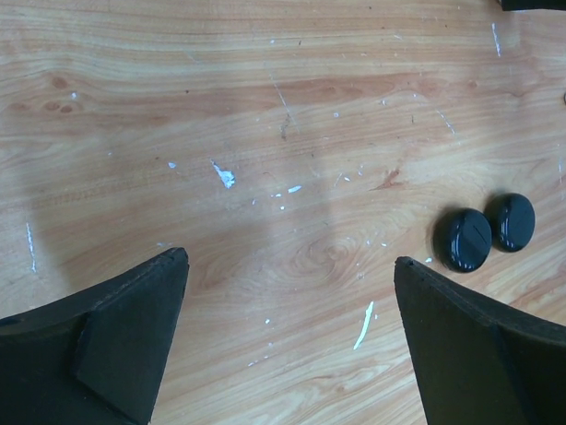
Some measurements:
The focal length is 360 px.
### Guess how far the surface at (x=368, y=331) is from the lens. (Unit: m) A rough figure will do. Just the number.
0.24

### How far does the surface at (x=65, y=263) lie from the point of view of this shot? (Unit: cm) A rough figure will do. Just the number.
16

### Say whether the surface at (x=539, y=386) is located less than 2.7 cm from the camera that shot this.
Nope.

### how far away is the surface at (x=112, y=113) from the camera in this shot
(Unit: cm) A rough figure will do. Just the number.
17

